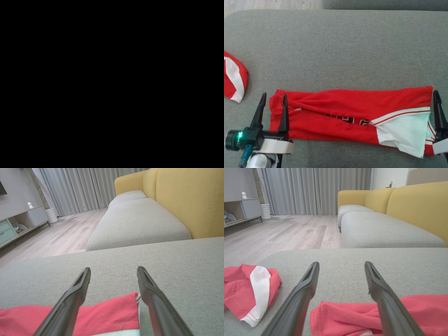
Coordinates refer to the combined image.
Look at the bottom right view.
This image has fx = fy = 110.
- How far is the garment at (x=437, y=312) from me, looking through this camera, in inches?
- about 5.9 inches
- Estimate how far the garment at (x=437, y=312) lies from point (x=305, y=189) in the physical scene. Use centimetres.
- about 391.8 centimetres
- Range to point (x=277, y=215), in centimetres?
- about 358.1 centimetres
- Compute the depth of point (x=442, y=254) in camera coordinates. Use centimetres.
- about 36.6 centimetres
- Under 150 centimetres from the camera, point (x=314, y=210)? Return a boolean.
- false
